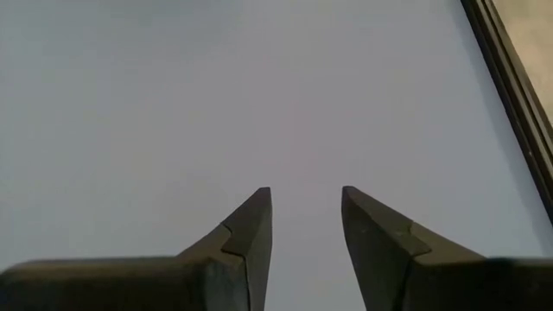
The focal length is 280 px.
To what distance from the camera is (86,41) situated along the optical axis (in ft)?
0.983

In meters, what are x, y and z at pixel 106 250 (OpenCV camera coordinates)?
(-0.143, 0.081, 0.237)

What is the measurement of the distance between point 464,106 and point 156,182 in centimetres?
35.8

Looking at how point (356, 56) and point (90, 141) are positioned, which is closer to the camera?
point (90, 141)

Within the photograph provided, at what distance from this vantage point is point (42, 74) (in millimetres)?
280

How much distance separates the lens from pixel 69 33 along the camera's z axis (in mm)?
299

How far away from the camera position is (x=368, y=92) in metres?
0.327

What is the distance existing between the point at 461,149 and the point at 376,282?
1.005 feet

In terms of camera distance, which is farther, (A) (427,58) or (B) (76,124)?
(A) (427,58)

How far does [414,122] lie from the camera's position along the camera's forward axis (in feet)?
1.056

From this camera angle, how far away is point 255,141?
288mm

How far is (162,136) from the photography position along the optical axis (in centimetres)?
27.6

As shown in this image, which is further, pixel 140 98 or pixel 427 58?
pixel 427 58

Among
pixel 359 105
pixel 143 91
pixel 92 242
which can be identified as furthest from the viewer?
pixel 359 105

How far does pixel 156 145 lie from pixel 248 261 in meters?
0.238

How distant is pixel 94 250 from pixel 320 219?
19.9cm

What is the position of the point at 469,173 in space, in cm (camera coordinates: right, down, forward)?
(21.4, 2.1, 31.0)

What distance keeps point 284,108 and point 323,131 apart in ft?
0.160

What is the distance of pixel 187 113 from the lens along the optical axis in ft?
0.943

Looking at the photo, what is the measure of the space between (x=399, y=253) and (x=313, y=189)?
0.215 m

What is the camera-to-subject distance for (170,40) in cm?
31.4

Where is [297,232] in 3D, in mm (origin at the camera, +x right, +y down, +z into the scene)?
(20, 73, 263)

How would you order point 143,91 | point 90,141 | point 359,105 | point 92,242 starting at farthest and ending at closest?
point 359,105 > point 143,91 > point 90,141 > point 92,242
